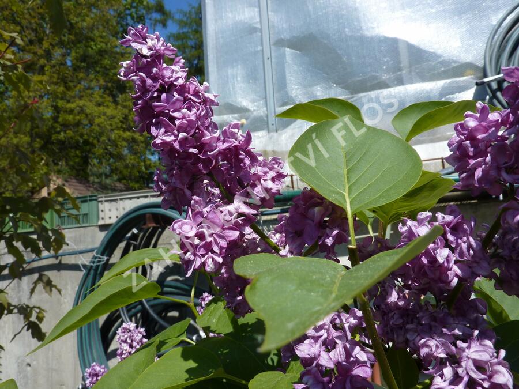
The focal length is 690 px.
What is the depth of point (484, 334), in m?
0.392
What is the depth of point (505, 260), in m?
0.389
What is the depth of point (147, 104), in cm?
49.5
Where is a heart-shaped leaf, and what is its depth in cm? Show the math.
Location: (312, 286)
Opposite edges: (251, 305), (442, 231)
Size in pixels = √((442 - 251)² + (305 - 231)²) = 205 px
Actual size ≈ 8.6 cm
Distance from the camera = focal length × actual size / size in pixels = 690 × 8.6 / 205 = 28.9 cm
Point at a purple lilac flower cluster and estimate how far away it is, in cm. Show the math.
Location: (199, 163)
Opposite edges: (142, 25), (248, 309)
Size in pixels = √((248 - 142)² + (309 - 25)²) = 303 px
Actual size ≈ 21.0 cm
Distance from the camera = focal length × actual size / size in pixels = 690 × 21.0 / 303 = 47.8 cm
